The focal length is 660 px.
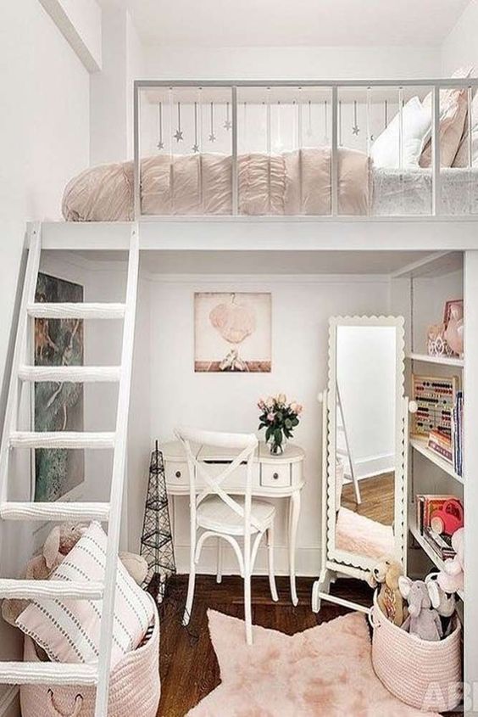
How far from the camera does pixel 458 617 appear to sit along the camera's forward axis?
9.14 ft

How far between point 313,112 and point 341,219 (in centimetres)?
213

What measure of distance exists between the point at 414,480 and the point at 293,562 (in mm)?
845

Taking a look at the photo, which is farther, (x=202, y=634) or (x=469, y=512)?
(x=202, y=634)

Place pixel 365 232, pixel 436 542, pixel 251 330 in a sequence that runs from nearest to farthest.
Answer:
pixel 365 232
pixel 436 542
pixel 251 330

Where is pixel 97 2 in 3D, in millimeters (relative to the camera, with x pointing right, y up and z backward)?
(-776, 1945, -3584)

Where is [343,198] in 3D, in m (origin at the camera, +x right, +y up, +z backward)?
(0.40, 0.62, -2.53)

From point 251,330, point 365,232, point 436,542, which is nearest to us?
point 365,232

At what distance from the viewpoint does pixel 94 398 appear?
3.56m

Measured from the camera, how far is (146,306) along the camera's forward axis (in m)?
3.91

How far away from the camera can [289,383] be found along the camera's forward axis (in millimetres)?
3982

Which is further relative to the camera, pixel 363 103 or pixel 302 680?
pixel 363 103

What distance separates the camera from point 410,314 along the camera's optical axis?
3.83 m

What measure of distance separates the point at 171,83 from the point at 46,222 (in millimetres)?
725

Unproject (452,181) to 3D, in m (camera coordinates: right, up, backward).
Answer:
(0.83, 0.69, -2.56)

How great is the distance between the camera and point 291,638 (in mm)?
3111

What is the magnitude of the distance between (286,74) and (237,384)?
1.99 metres

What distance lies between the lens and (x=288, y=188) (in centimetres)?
253

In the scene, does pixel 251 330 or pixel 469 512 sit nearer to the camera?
pixel 469 512

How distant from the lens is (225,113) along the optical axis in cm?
436

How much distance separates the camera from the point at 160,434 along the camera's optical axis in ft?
13.3

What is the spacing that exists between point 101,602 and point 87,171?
1.66 meters

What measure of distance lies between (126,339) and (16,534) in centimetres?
91
